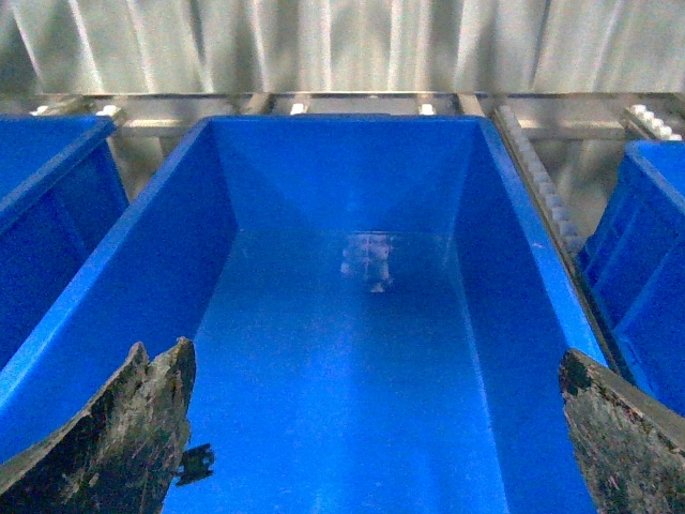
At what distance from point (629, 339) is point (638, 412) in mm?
414

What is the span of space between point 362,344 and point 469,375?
0.118 meters

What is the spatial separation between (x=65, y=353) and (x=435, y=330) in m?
0.357

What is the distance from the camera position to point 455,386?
1.399 feet

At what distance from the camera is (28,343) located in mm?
263

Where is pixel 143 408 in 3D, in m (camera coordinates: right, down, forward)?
(-0.038, 0.028, 0.080)

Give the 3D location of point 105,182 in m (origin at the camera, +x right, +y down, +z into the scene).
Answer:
(-0.310, -0.104, 0.552)

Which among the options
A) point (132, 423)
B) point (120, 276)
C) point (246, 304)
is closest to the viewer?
point (132, 423)

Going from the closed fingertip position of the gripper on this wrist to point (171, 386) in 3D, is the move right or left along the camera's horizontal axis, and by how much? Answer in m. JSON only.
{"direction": "left", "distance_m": 0.043}

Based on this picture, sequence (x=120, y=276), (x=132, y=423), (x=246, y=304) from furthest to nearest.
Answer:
(x=246, y=304), (x=120, y=276), (x=132, y=423)

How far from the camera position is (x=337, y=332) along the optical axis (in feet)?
1.617

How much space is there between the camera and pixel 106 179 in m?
0.555

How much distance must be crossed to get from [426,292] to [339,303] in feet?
0.359

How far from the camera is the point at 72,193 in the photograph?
0.489 m

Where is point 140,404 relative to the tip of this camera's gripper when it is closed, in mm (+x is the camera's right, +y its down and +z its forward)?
(-46, 4, -20)

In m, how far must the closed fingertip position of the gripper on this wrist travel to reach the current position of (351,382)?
0.353

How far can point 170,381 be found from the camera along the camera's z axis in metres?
0.088

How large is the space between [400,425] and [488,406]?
0.089 meters

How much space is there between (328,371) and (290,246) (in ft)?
0.721

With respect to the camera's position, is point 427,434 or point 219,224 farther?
point 219,224

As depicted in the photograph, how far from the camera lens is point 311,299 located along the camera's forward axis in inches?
21.12

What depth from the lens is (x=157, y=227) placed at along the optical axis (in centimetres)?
41.6

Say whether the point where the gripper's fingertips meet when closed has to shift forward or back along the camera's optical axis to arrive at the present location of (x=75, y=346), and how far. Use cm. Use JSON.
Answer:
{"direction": "forward", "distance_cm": 18.5}

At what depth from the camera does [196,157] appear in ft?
1.704

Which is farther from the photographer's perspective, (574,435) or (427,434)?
(427,434)

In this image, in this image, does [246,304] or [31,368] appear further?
[246,304]

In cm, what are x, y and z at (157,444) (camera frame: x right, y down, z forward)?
(-3.7, 3.7, 8.5)
